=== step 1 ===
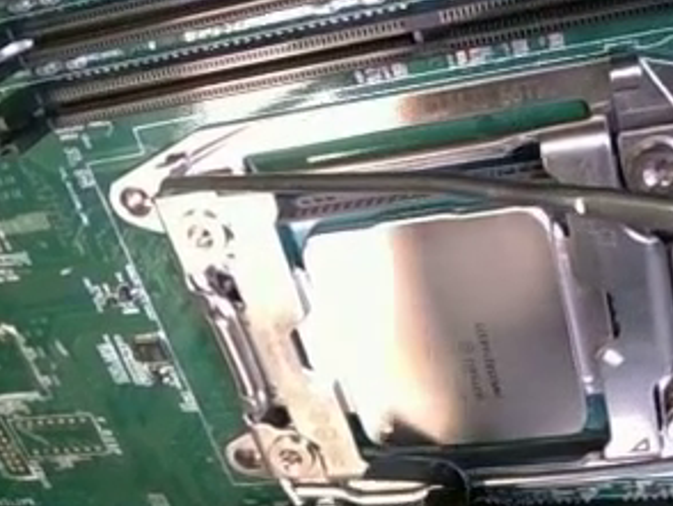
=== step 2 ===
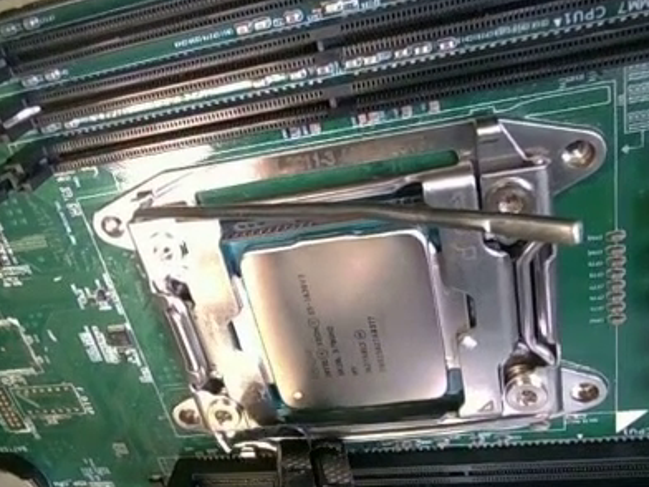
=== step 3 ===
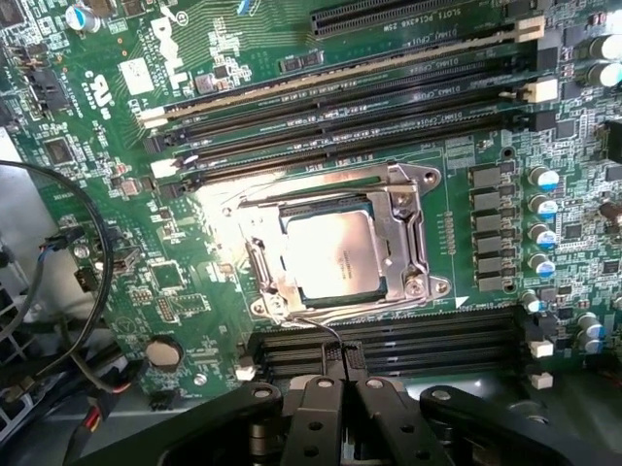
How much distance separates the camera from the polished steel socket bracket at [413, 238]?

174 millimetres

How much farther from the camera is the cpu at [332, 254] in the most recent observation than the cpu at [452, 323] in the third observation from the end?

41 millimetres

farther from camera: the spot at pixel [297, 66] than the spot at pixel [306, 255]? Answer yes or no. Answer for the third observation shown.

no

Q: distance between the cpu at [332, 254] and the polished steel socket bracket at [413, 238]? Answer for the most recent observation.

38 millimetres

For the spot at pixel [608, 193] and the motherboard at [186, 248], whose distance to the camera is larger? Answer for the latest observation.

the motherboard at [186, 248]

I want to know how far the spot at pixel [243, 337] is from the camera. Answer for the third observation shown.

218 millimetres

